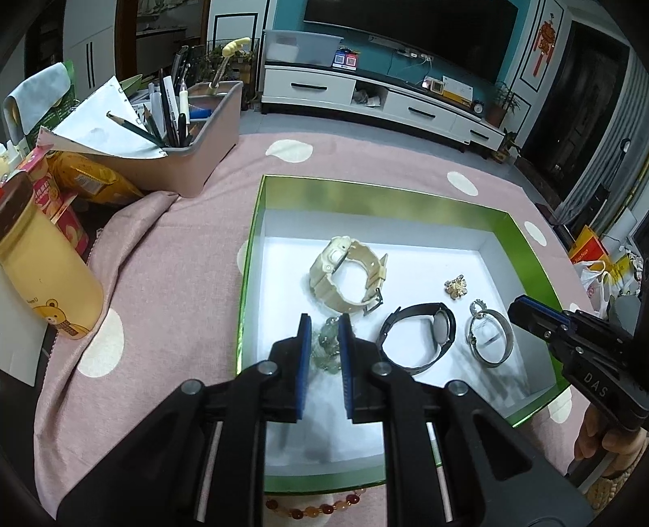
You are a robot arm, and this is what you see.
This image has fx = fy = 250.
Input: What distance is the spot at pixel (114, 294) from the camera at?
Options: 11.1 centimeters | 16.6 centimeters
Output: 16.6 centimeters
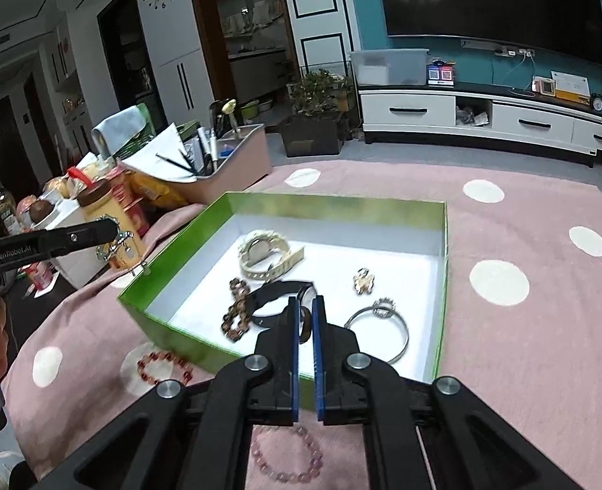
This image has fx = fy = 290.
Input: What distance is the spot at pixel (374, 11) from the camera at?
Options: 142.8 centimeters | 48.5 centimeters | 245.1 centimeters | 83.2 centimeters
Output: 142.8 centimeters
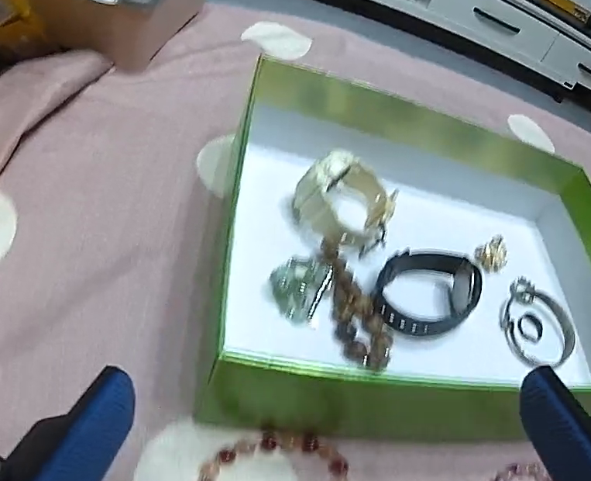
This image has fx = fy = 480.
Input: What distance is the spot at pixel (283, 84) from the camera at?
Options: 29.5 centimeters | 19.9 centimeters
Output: 29.5 centimeters
